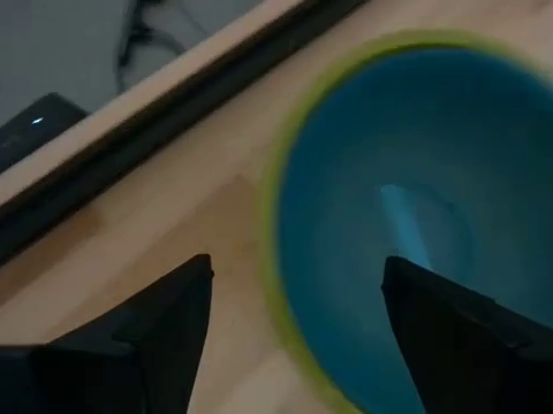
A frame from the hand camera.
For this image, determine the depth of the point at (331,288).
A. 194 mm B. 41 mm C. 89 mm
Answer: A
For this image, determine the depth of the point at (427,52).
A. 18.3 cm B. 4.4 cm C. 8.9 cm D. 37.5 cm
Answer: A
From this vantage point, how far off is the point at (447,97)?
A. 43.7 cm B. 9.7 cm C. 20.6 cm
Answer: C
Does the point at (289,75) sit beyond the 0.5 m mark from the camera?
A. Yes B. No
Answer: B
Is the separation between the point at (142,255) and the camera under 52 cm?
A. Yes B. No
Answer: A
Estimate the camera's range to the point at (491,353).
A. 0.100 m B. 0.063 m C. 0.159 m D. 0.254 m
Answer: B
